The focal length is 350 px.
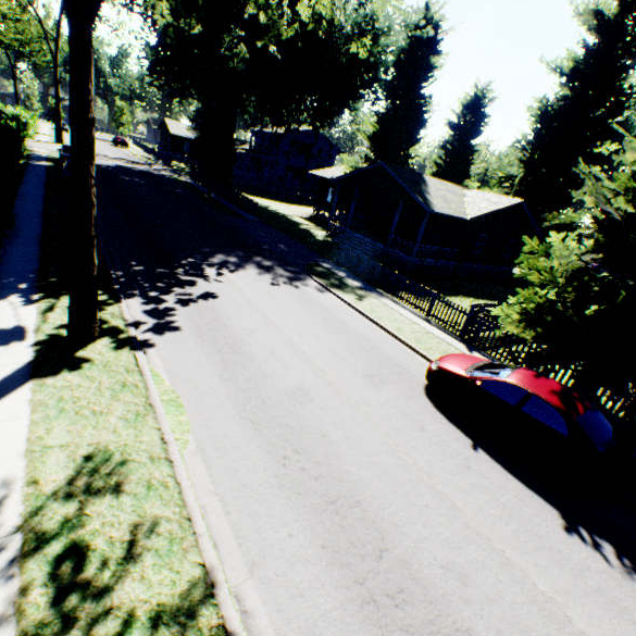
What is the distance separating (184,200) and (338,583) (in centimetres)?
3027

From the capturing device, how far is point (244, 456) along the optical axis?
6.66 meters

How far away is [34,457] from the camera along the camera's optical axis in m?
5.53

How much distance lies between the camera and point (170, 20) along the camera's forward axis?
5852 millimetres

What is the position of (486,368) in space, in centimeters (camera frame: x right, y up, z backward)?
(476, -140, -984)

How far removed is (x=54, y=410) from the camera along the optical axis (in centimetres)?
642

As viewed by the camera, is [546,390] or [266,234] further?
[266,234]

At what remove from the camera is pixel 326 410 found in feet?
27.8

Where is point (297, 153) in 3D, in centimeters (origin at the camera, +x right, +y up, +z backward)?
(-304, 2432, -5076)

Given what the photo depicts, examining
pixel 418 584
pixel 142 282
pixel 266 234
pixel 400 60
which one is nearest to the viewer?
pixel 418 584

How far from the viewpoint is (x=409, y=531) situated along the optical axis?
6.05 metres

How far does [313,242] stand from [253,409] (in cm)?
1991

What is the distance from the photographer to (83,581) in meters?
4.28

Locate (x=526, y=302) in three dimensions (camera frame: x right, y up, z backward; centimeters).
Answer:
(711, 53, -1181)

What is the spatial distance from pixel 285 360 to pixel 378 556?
18.1 feet

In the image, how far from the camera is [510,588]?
556 cm

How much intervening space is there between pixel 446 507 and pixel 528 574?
150 cm

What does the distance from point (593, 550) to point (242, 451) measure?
682 centimetres

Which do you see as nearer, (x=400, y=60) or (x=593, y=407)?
(x=593, y=407)

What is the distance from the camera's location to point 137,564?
4563 millimetres

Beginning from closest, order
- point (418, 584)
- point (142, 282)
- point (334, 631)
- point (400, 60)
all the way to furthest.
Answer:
point (334, 631) < point (418, 584) < point (142, 282) < point (400, 60)

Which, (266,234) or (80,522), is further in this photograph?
(266,234)

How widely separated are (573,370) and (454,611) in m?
9.89
